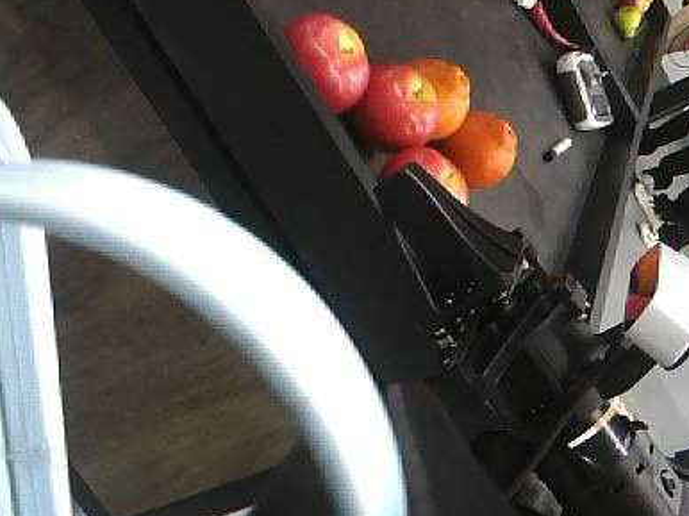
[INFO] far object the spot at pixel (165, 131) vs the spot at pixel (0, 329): the spot at pixel (165, 131)
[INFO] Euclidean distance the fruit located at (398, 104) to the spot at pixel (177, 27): 26 cm
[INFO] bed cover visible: no
